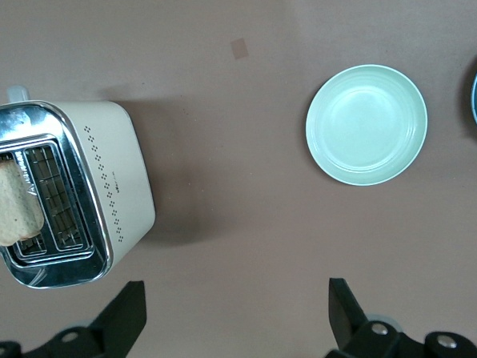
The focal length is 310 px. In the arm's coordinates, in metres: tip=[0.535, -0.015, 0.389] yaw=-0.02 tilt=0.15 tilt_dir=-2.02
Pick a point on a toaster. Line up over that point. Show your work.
Toaster: at (75, 150)
Going straight down, the gripper lands at: (266, 154)
Error right in the image ≈ -0.228 m
Error up in the image ≈ 0.039 m
Image right, in the arm's axes = (cos(yaw), sin(yaw)) = (cos(-0.02), sin(-0.02)) = (1.000, -0.020)
Image up, in the arm's axes = (-sin(yaw), cos(yaw)) = (0.020, 1.000)
Move = error right × image right + error up × image up = -0.228 × (1.000, -0.020) + 0.039 × (0.020, 1.000) = (-0.227, 0.044) m
Target = tip + move = (0.535, -0.015) + (-0.227, 0.044) = (0.308, 0.029) m
Length of the move = √((-0.227)² + 0.044²) = 0.231 m
Lined up before moving (within 0.02 m)? 0.231 ≥ 0.02, so no
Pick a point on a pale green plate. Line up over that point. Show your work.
Pale green plate: at (366, 115)
Going straight down, the gripper lands at: (266, 154)
Error right in the image ≈ 0.170 m
Error up in the image ≈ 0.066 m
Image right, in the arm's axes = (cos(yaw), sin(yaw)) = (cos(-0.02), sin(-0.02)) = (1.000, -0.020)
Image up, in the arm's axes = (-sin(yaw), cos(yaw)) = (0.020, 1.000)
Move = error right × image right + error up × image up = 0.170 × (1.000, -0.020) + 0.066 × (0.020, 1.000) = (0.171, 0.063) m
Target = tip + move = (0.535, -0.015) + (0.171, 0.063) = (0.706, 0.048) m
Length of the move = √(0.171² + 0.063²) = 0.182 m
Lined up before moving (within 0.02 m)? 0.182 ≥ 0.02, so no
